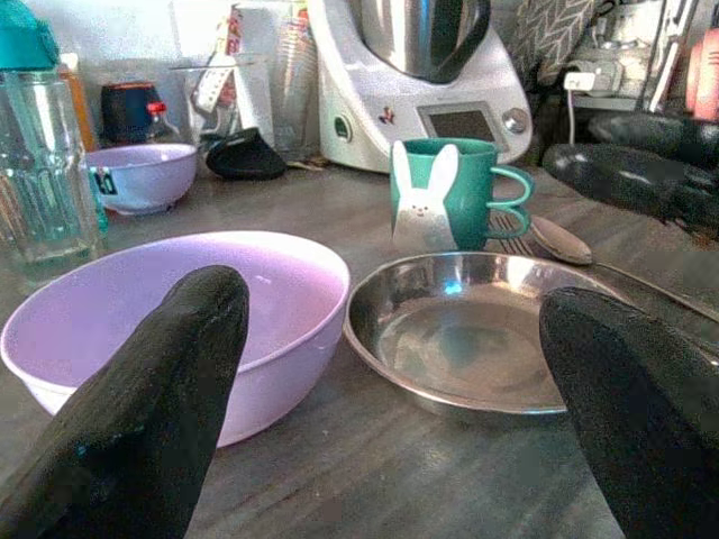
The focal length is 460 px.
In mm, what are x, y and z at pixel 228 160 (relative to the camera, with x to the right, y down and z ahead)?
(-183, -153, 625)

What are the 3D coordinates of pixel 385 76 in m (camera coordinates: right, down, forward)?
(0.031, -0.251, 0.586)

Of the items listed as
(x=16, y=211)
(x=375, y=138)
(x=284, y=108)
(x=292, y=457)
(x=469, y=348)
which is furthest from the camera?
(x=284, y=108)

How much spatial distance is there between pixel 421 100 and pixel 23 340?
1.746ft

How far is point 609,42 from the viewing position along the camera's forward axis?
763 millimetres

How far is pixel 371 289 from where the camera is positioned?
27.2 centimetres

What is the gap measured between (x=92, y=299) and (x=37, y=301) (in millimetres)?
24

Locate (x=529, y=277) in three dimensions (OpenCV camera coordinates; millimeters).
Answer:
(107, 4, 289)

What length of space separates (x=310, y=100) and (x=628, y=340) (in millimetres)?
696

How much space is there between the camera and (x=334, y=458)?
0.623 ft

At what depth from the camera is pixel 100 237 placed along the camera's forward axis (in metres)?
0.355

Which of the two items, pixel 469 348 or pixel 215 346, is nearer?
pixel 215 346

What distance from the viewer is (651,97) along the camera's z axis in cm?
71.1

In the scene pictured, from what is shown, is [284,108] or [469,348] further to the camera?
[284,108]

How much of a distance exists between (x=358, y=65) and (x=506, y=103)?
224 millimetres

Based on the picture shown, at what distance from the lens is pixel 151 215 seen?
496 mm

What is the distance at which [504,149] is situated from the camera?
616 mm

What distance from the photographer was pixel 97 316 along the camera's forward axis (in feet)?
0.686

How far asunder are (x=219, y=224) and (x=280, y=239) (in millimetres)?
236

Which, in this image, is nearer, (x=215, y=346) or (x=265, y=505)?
(x=215, y=346)

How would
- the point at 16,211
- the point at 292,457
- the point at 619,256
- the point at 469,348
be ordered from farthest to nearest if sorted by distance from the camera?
the point at 619,256 > the point at 16,211 > the point at 469,348 > the point at 292,457

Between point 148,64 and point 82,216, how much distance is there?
0.378 m

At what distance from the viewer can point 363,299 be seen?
0.263 meters
